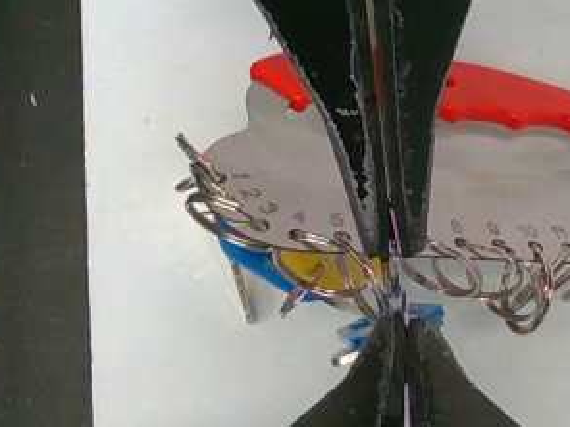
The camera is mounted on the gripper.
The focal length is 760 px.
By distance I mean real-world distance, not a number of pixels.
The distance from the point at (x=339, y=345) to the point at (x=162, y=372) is 0.054 m.
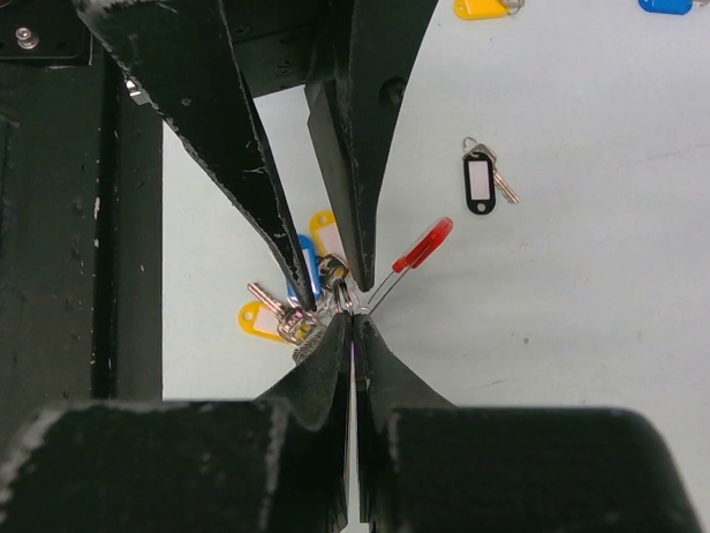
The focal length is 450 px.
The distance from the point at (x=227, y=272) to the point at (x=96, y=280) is 0.086 m.
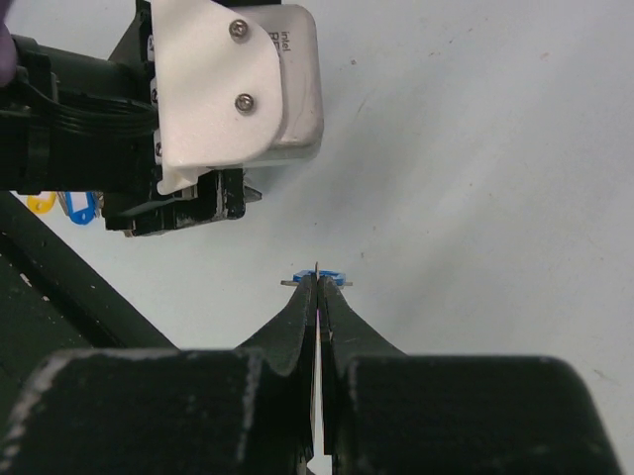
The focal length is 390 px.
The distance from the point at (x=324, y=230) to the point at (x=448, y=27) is 0.173 m.
